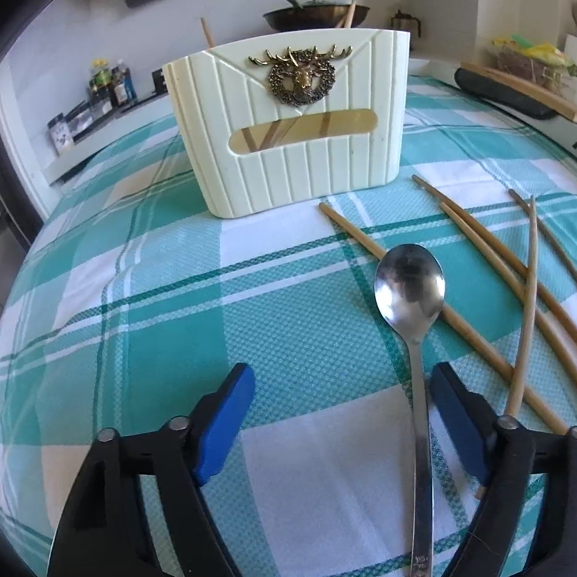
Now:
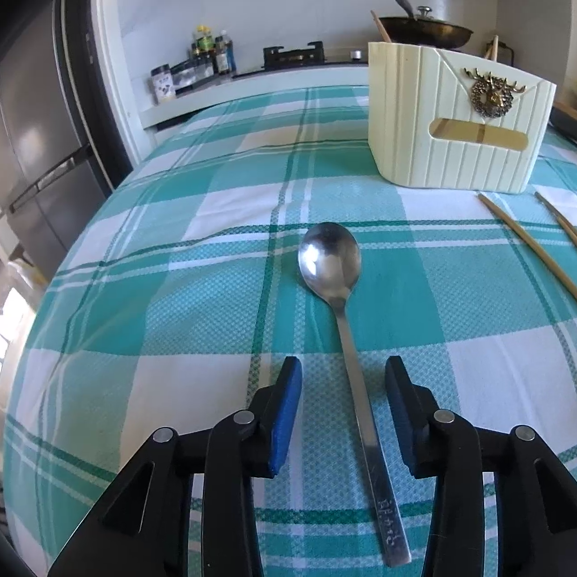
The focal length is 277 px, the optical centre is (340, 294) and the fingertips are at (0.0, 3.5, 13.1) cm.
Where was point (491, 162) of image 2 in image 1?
[330, 157]
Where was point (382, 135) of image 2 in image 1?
[196, 166]
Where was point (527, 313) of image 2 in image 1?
[361, 374]
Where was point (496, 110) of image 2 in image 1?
[311, 92]
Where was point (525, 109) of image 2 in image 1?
[360, 77]
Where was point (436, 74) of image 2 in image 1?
[215, 79]
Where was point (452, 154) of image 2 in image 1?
[270, 165]
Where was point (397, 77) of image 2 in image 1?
[177, 99]
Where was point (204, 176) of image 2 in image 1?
[72, 247]
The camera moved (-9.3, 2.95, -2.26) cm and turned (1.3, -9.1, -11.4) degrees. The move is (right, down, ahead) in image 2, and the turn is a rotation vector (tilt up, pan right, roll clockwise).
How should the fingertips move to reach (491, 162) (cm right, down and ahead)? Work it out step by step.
In image 1: (330, 157)
Lens distortion: too large to triangulate
Estimated depth ≈ 19.4 cm
Right of the camera ≈ 13.1 cm
Down from the camera ≈ -11.5 cm
Offset = (right, down, depth) - fingertips = (13.1, -11.5, 19.4) - (0.0, 3.5, 13.1) = (13.1, -15.0, 6.3) cm
Would closing now pinch that exact spot? no
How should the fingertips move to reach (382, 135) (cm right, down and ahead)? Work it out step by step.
In image 1: (196, 166)
Lens distortion: too large to triangulate
Estimated depth ≈ 20.6 cm
Right of the camera ≈ 3.5 cm
Down from the camera ≈ -13.6 cm
Offset = (right, down, depth) - fingertips = (3.5, -13.6, 20.6) - (0.0, 3.5, 13.1) = (3.5, -17.1, 7.5) cm
Would closing now pinch that exact spot? no
